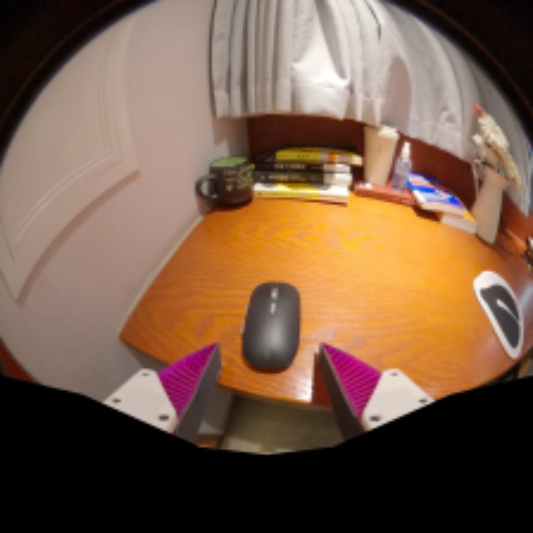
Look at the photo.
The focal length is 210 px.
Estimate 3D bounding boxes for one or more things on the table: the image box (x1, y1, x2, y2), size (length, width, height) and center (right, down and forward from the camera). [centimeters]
1. black computer mouse: [243, 281, 300, 371]; [9.4, 5.5, 2.9]; [0.7, 6.3, 21.3] cm

